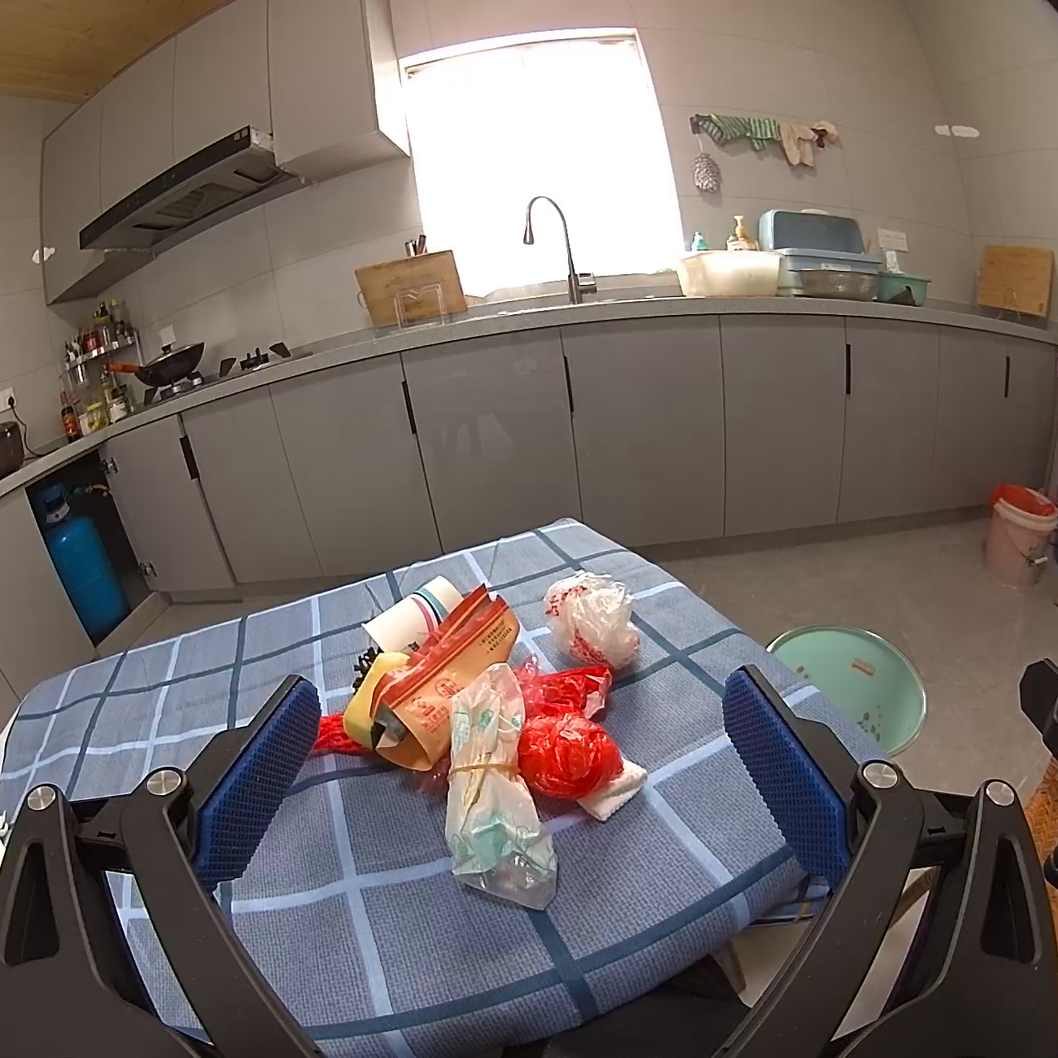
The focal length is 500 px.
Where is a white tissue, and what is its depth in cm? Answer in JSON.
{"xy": [617, 794], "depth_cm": 29.8}
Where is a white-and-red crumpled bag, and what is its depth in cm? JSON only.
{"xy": [592, 618], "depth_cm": 41.2}
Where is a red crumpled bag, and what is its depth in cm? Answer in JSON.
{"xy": [568, 752], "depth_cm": 29.2}
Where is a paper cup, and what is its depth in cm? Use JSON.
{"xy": [408, 614], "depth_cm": 43.1}
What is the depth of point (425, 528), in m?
1.48
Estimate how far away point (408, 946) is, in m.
0.22
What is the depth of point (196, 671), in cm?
49.6
